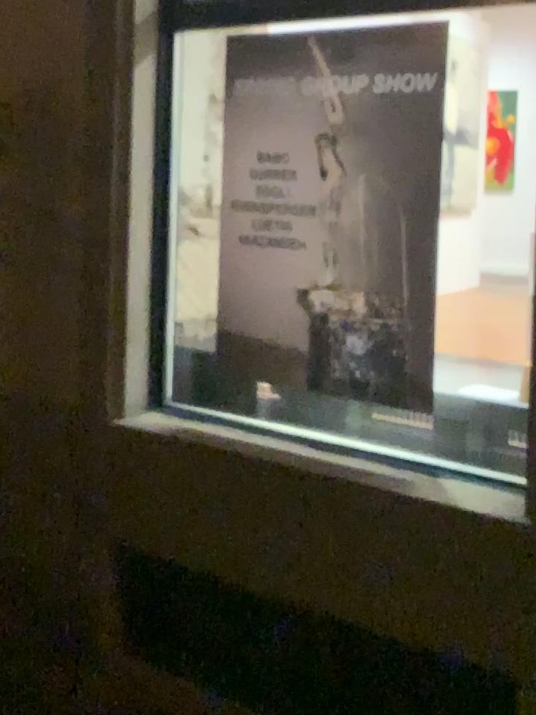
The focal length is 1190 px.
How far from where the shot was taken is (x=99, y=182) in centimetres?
397

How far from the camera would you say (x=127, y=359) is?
4039mm

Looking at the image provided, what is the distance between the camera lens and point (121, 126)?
389cm

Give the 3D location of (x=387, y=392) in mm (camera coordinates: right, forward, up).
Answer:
(351, 3582, -100)

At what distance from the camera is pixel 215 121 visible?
4282mm

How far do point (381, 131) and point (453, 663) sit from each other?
1494 millimetres

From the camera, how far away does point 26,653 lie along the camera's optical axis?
165 inches

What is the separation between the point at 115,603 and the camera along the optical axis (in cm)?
417

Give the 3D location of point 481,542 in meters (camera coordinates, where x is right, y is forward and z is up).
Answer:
(0.54, 3.15, -0.47)

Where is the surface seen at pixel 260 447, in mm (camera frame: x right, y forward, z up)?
(-26, 3631, -268)

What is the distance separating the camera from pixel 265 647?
388cm

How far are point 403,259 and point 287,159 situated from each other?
1.77 feet

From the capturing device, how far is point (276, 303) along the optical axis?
12.6 feet

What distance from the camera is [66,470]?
4194 mm
